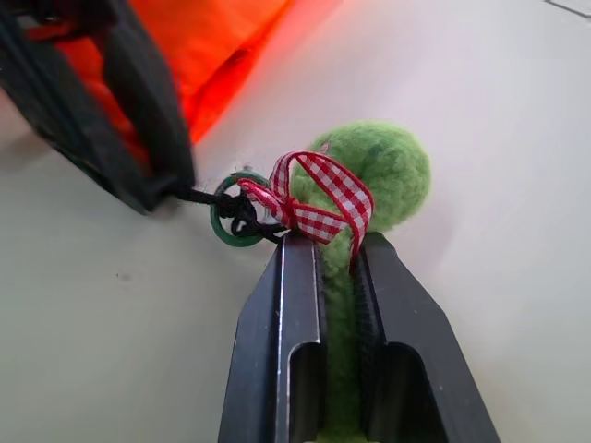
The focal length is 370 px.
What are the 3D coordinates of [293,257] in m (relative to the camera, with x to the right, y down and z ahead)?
(0.000, 0.007, 0.075)

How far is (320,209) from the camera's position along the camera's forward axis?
86mm

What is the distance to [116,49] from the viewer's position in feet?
0.330

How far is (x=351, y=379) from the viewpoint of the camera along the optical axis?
0.224 ft

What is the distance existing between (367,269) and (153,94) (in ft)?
0.256

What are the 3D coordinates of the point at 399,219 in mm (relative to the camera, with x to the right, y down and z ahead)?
(26, -1, 88)

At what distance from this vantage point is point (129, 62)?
0.333ft

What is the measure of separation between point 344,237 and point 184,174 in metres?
0.056

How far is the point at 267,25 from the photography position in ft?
0.505

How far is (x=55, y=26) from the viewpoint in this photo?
0.332 feet

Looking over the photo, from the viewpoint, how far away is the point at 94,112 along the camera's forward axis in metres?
0.094

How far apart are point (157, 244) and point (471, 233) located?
9.7cm

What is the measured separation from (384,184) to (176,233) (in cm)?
6.7

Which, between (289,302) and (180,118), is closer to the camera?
(289,302)

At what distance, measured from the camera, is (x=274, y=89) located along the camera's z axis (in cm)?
14.7

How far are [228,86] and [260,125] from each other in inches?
0.91

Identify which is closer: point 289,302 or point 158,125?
point 289,302

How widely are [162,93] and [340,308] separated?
0.078 meters

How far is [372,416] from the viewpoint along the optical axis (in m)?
0.063

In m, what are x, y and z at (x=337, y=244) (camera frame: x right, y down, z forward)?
(0.010, 0.005, 0.078)
